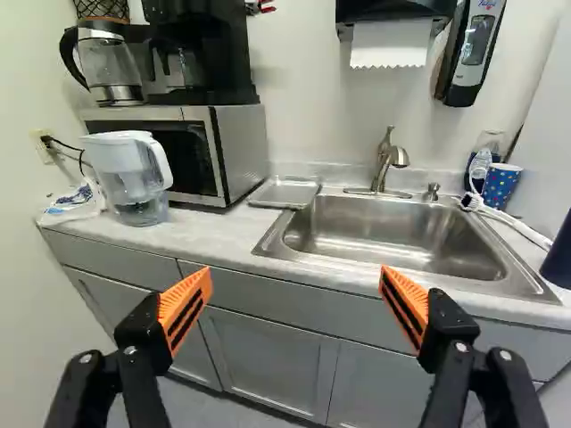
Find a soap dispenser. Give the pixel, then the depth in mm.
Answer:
[471, 45], 585 mm

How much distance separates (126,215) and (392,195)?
89.7cm

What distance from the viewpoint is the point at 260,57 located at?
81.0 centimetres

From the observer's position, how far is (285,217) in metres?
0.683

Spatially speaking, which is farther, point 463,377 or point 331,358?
point 331,358

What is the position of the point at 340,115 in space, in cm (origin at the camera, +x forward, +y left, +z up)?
(84.9, -18.3, 43.0)

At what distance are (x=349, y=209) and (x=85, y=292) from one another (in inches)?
43.01

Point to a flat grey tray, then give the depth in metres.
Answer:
(283, 192), 0.832 metres

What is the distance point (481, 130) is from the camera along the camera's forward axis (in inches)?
29.20

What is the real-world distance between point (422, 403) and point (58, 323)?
127.2cm

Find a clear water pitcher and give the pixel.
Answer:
[133, 174]

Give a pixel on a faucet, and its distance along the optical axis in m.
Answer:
(384,169), 0.760 m

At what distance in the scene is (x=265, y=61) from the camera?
812 millimetres

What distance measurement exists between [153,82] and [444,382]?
0.907 metres

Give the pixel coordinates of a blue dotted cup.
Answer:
[500,185]

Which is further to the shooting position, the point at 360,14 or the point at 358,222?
the point at 358,222

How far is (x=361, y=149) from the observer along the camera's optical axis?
886 millimetres

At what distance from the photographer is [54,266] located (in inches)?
29.42

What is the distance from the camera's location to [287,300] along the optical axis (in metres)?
0.517

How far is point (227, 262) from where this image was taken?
0.515 meters

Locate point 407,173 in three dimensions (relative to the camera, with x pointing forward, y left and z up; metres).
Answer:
(0.859, -0.456, 0.200)

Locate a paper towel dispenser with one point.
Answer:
(393, 10)

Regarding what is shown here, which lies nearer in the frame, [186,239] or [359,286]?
[359,286]
